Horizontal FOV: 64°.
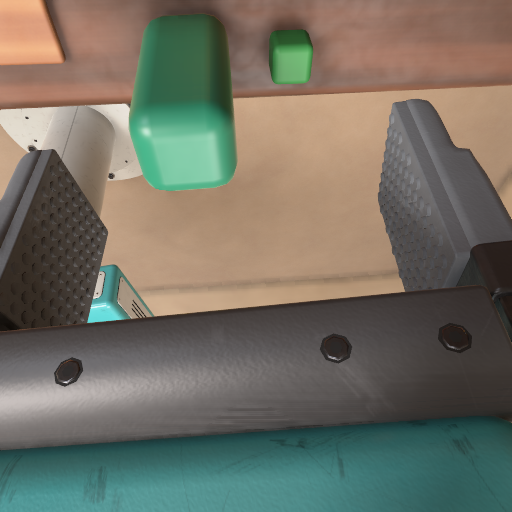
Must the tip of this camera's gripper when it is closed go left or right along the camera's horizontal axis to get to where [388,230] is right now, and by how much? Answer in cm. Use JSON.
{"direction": "right", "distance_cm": 4.9}

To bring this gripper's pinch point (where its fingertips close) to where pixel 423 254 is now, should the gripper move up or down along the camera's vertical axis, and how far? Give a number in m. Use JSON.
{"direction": "down", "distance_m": 0.025}

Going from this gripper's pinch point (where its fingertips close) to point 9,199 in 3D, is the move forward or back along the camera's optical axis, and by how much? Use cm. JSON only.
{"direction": "back", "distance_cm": 2.4}

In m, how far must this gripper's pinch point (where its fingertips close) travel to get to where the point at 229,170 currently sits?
0.15

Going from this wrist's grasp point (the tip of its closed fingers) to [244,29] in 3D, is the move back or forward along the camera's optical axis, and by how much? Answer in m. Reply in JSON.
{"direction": "forward", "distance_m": 0.217}

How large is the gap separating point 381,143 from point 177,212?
0.81 metres

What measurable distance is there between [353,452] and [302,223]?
171.7 centimetres

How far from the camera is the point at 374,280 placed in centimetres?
210.4

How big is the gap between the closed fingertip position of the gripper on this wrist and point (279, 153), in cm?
135.9

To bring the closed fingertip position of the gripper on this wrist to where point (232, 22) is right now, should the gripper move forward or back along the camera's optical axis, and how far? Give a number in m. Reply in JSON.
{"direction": "forward", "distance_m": 0.212}

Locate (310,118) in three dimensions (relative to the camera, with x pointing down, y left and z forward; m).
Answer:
(-0.449, -0.178, 1.338)

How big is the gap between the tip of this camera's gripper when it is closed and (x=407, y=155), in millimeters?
54

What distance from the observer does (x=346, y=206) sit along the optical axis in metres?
1.69

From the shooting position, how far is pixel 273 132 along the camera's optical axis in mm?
1370

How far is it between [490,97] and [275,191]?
2.554 ft

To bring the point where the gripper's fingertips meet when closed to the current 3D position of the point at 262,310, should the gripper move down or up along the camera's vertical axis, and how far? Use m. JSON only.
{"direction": "down", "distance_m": 0.034}

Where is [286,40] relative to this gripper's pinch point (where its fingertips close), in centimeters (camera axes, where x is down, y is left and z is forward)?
(-15.0, -3.3, 20.4)

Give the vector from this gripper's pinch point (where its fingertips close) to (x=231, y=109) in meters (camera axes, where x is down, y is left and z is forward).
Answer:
(-0.068, 0.007, 0.133)

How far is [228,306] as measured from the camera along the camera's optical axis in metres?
2.01

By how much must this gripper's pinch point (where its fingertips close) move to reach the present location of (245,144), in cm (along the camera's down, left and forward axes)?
(-35.6, 2.8, 127.1)
